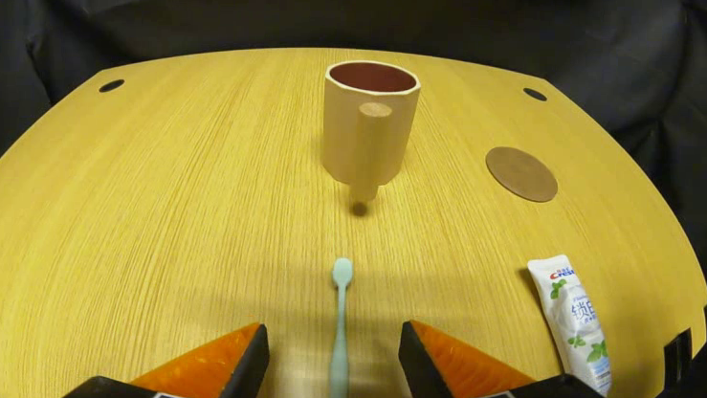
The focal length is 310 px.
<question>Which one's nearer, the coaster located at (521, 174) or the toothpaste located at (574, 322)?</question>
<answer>the toothpaste</answer>
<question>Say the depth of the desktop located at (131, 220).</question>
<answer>approximately 20.4 centimeters</answer>
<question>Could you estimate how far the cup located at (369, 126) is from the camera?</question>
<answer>approximately 18.2 centimeters</answer>
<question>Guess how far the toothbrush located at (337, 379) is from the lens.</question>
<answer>approximately 14.2 centimeters</answer>
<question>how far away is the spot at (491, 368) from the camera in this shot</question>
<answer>approximately 9.4 centimeters</answer>
